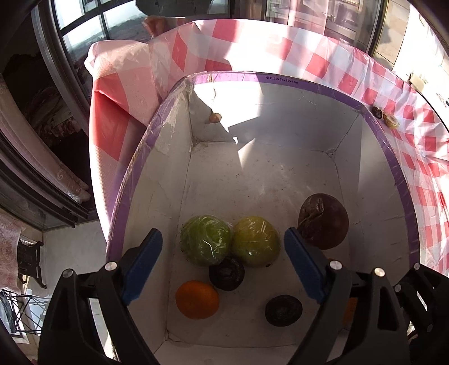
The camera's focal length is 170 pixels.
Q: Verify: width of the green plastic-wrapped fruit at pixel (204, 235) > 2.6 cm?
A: yes
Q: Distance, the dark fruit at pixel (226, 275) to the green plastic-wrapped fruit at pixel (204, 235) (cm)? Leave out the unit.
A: 5
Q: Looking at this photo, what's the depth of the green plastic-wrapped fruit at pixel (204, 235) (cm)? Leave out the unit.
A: 17
